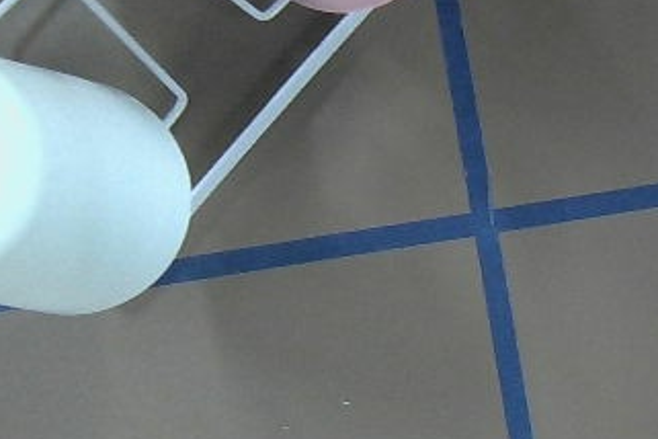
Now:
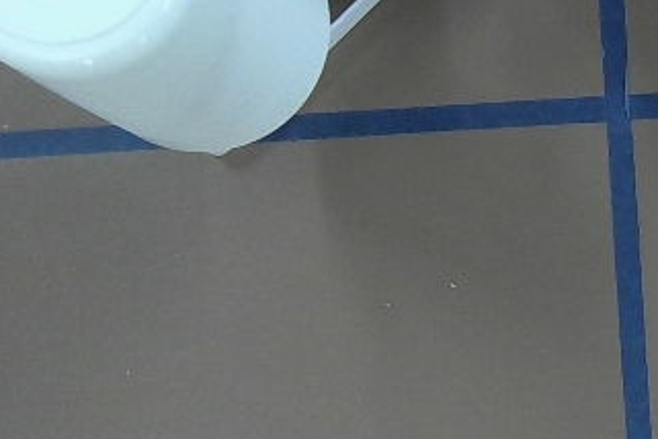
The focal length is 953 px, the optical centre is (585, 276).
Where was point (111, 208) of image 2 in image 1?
[12, 365]
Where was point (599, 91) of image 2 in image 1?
[465, 209]
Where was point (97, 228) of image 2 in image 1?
[0, 386]
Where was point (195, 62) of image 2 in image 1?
[53, 252]
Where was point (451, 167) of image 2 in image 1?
[334, 293]
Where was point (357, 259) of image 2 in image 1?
[252, 388]
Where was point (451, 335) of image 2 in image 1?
out of view
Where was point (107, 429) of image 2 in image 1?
out of view
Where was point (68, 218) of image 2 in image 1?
out of view
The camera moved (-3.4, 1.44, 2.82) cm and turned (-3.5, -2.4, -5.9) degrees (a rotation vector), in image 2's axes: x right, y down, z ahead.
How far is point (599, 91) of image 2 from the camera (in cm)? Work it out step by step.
Match in image 1: (465, 209)
Lens distortion: small
Corrected for the turn = (465, 209) rotated by (3.5, 2.4, 5.9) degrees = (515, 141)
Parallax in x = 515 - 599 = -84 px
Pixels from centre = 515 - 585 = -70 px
Depth = (focal length · move right - pixels from centre · move ahead) / parallax = (953 · (-3.4) - (-70) · 2.82) / (-84) = (-3240.2 - (-197.4)) / (-84) = -3042.8 / (-84) = 36.2 cm
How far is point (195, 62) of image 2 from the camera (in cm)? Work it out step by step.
Match in image 1: (53, 252)
Lens distortion: small
Corrected for the turn = (53, 252) rotated by (3.5, 2.4, 5.9) degrees = (110, 143)
Parallax in x = 110 - 195 = -85 px
Pixels from centre = 110 - 585 = -475 px
Depth = (focal length · move right - pixels from centre · move ahead) / parallax = (953 · (-3.4) - (-475) · 2.82) / (-85) = (-3240.2 - (-1339.5)) / (-85) = -1900.7 / (-85) = 22.4 cm
